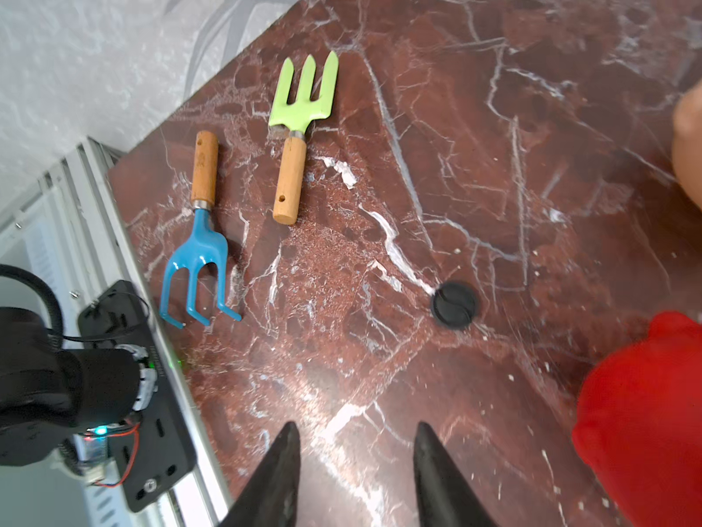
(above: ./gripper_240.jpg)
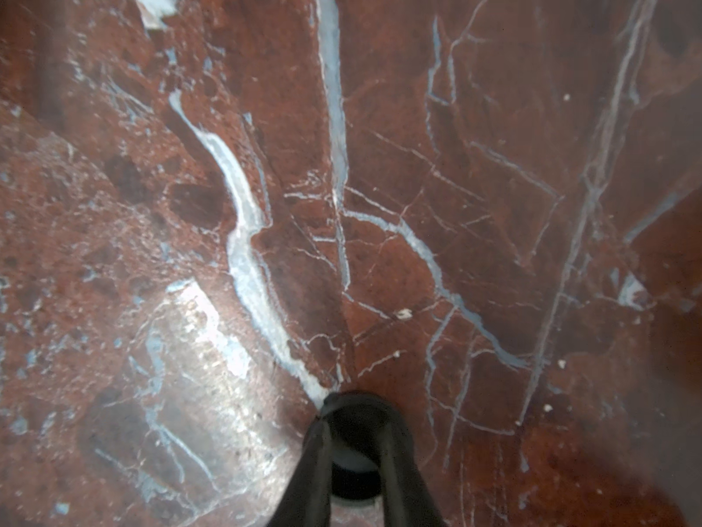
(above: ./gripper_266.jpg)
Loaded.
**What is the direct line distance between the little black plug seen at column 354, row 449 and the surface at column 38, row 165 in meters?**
0.131

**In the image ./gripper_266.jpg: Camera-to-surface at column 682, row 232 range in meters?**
0.101

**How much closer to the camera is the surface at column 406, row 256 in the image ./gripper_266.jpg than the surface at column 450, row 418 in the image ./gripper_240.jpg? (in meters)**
0.124

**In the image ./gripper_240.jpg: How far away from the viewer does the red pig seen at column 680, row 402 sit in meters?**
0.126

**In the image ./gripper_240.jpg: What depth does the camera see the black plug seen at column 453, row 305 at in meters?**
0.235

